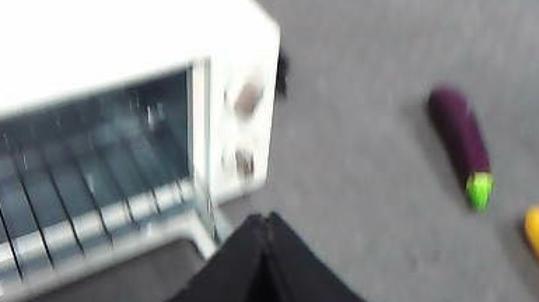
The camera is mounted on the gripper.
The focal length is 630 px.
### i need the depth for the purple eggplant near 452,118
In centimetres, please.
70.5

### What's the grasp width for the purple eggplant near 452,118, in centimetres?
4.0

